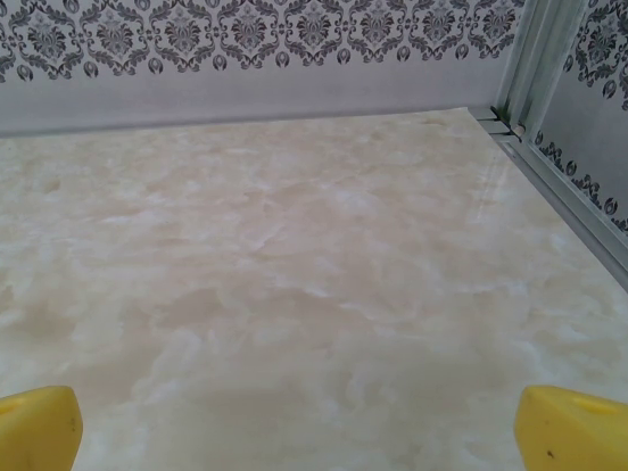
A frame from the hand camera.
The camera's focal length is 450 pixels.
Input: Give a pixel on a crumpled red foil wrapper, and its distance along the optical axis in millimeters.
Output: no crumpled red foil wrapper visible
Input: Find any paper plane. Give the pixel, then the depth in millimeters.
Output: paper plane not visible
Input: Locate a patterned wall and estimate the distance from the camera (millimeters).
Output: (230, 30), 388 mm
